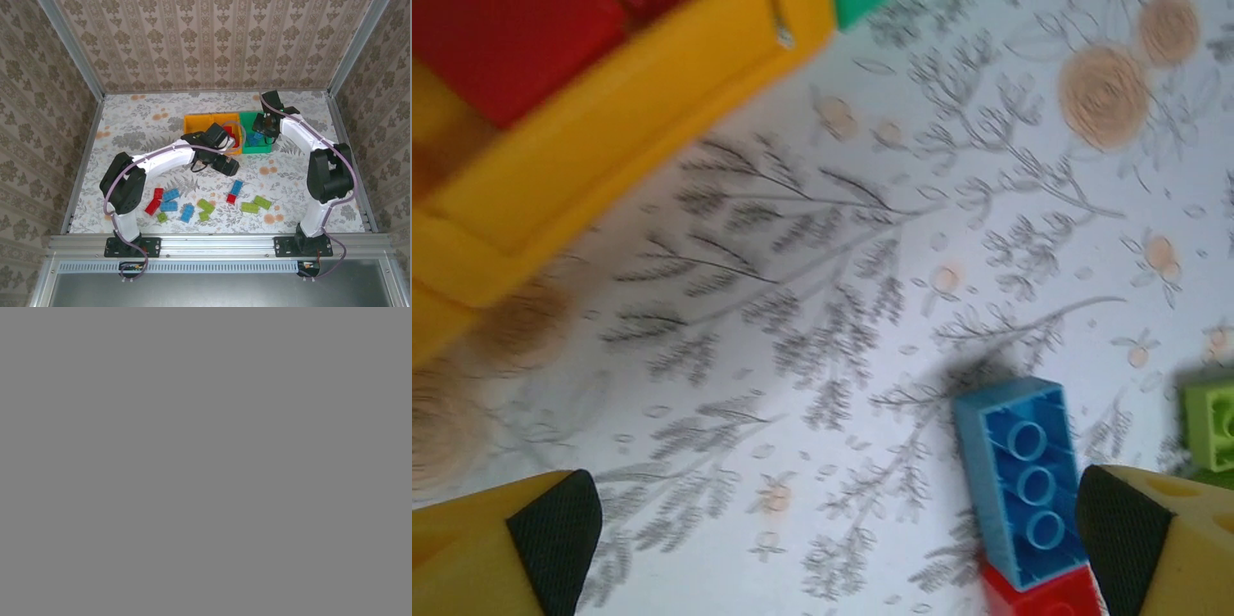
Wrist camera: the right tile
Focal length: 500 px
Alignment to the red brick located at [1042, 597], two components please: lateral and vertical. 7 cm to the right, then 9 cm down
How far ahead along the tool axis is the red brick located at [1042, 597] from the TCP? 4 cm
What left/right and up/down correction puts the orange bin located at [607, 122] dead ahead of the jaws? 5 cm to the left, then 6 cm up
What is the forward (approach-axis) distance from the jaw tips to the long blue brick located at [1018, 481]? 5 cm
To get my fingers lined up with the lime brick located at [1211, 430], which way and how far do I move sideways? 15 cm to the right
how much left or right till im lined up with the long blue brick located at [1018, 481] 6 cm to the right
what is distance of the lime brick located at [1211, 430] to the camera 19 cm
